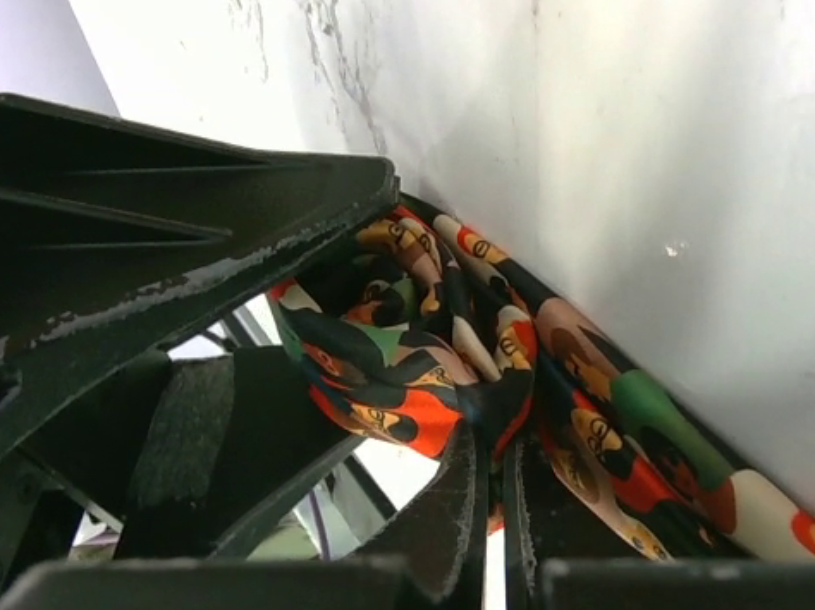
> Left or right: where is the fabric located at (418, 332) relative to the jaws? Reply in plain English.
For alignment with the fabric located at (418, 332), the direction of travel is left.
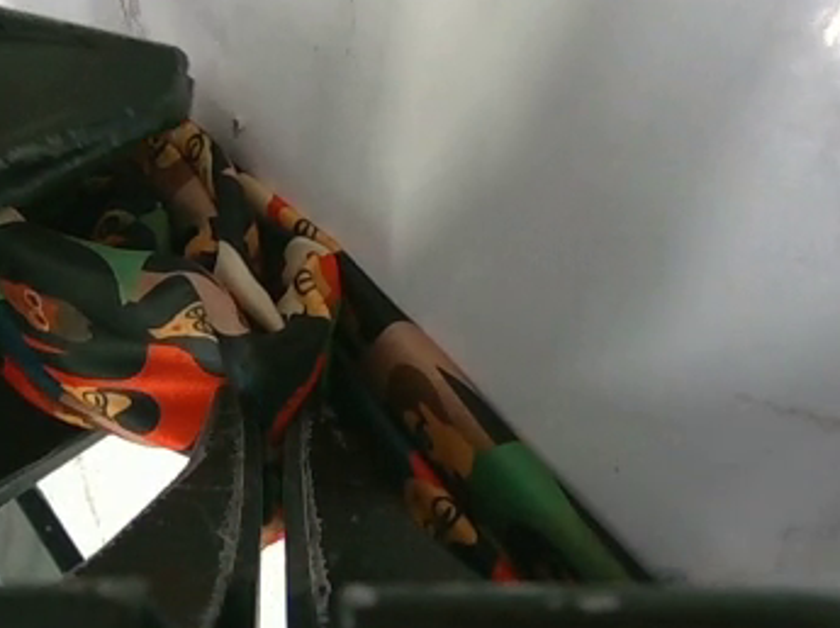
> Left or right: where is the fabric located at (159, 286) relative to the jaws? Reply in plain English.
For alignment with the fabric located at (159, 286), the direction of travel is left.
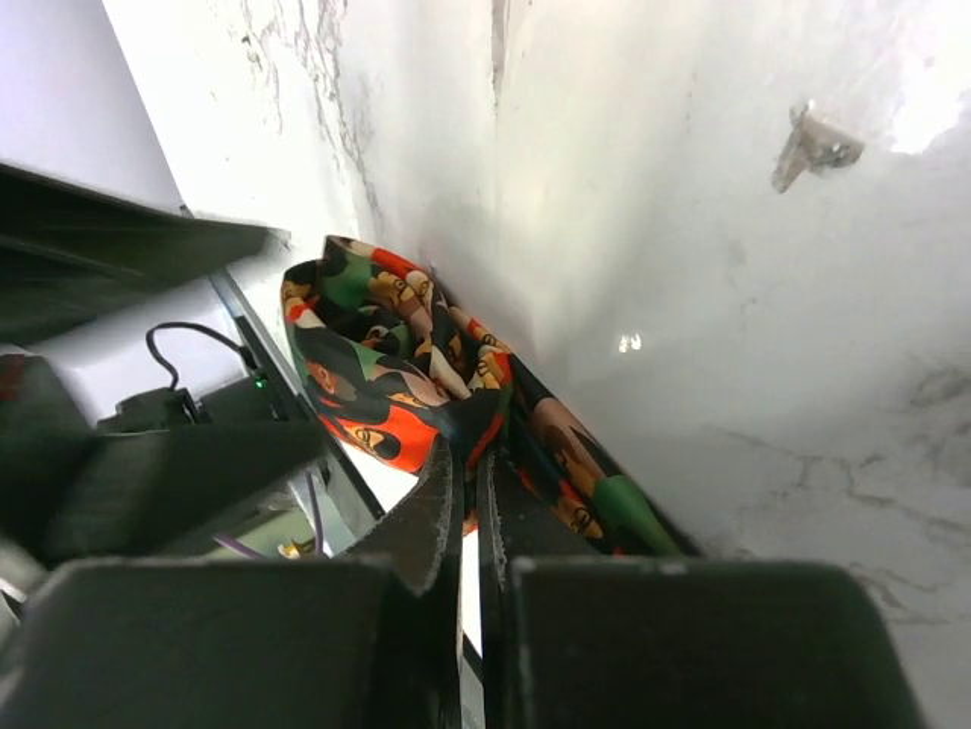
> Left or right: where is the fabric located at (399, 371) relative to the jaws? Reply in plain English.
For alignment with the fabric located at (399, 371), the direction of travel is left.
